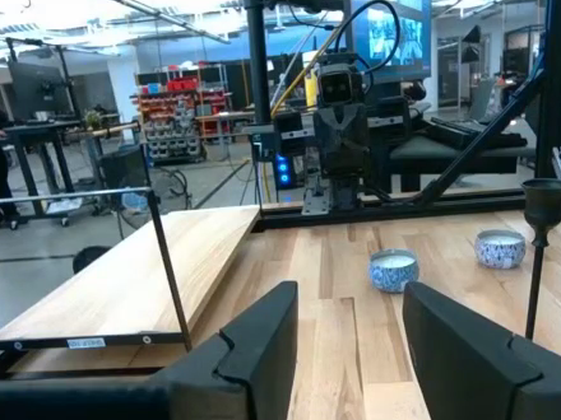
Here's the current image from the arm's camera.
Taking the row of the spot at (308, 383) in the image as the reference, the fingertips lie above it.
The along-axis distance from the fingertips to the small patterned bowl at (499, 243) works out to 29.7 cm.
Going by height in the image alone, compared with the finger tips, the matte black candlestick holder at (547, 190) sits higher.
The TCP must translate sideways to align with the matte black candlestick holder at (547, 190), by 13.7 cm to the right.
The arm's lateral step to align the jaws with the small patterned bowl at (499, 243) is 17.9 cm to the right.
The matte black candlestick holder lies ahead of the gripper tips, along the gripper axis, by 15.7 cm.
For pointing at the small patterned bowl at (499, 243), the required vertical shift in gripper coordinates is down.
